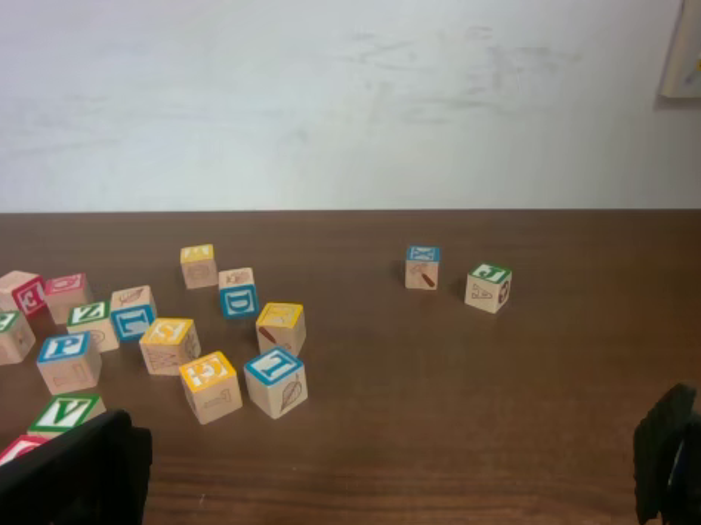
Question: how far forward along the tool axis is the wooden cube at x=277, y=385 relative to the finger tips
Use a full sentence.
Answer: The fingertips would draw even with the wooden cube at x=277, y=385 after a forward move of 18.0 cm.

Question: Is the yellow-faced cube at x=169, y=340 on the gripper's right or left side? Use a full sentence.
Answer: The yellow-faced cube at x=169, y=340 is positioned to the gripper's left.

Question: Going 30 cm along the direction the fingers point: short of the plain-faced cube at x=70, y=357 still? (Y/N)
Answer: N

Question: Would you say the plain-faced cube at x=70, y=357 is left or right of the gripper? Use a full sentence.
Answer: To grasp the plain-faced cube at x=70, y=357, the jaws have to slide left.

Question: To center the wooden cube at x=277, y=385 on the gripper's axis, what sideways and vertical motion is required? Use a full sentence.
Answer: In the gripper frame, pointing the fingers straight at the wooden cube at x=277, y=385 calls for a shift of 6.2 cm to the left and 13.0 cm down.

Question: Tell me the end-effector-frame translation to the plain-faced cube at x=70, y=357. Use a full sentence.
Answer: In the end effector's frame, the offset from the fingertips to the plain-faced cube at x=70, y=357 is 21.3 cm to the left, 12.8 cm down and 20.6 cm forward.

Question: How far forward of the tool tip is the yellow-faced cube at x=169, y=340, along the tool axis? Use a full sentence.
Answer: Looking down the gripper's axis, the fingertips are behind the yellow-faced cube at x=169, y=340 by 22.2 cm.

